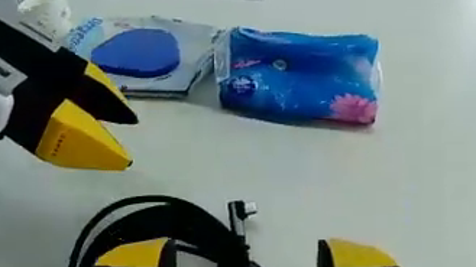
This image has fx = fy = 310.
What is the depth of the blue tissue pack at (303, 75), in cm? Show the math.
Physical size ≈ 14.4 cm
Opposite edges: (216, 71), (379, 80)
Size in the image = sqrt((379 - 216)^2 + (80 - 71)^2) = 163 px
Distance from the camera = focal length * physical size / size in the image = 310 * 14.4 / 163 = 27.4 cm
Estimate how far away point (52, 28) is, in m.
0.320
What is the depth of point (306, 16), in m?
0.387
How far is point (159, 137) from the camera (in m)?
0.249
